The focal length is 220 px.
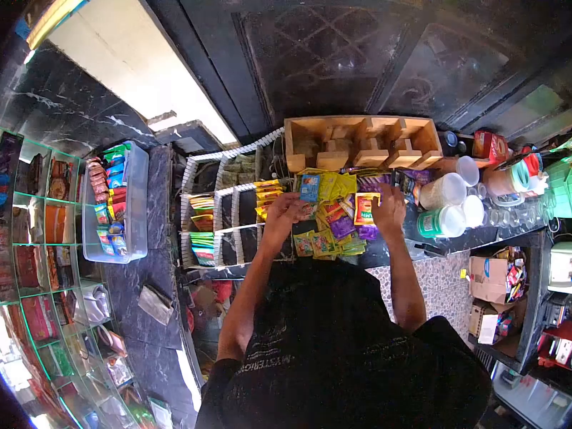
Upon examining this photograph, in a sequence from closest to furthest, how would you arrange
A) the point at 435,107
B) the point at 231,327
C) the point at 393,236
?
the point at 231,327, the point at 393,236, the point at 435,107

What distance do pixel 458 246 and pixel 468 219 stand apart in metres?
0.220

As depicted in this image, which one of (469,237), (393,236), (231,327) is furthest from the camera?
(469,237)

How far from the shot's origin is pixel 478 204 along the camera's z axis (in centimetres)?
46.4

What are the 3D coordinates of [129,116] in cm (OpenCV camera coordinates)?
(-39.4, -24.0, 40.4)

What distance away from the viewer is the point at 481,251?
115.4cm

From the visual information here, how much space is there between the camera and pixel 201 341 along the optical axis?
3.155 ft

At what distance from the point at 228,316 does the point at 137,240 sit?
1.033 ft

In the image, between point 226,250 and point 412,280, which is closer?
point 412,280

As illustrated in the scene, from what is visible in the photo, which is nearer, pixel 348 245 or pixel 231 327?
pixel 231 327

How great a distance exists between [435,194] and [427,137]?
183 millimetres

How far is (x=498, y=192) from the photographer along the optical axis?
1.708ft

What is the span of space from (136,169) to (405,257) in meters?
0.712

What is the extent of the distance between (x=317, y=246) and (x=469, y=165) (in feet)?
1.824

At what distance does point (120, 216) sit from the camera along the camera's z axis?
0.490 m

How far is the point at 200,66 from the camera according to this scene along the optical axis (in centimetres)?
32.2

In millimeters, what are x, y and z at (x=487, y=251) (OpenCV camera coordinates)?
(1468, 280, 1080)

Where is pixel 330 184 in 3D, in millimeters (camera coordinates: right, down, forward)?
(129, -87, 622)

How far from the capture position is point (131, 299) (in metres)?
0.515

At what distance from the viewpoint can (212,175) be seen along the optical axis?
69.8 cm

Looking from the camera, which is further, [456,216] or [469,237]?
[469,237]

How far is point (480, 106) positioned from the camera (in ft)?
1.304

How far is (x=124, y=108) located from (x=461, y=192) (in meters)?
0.926
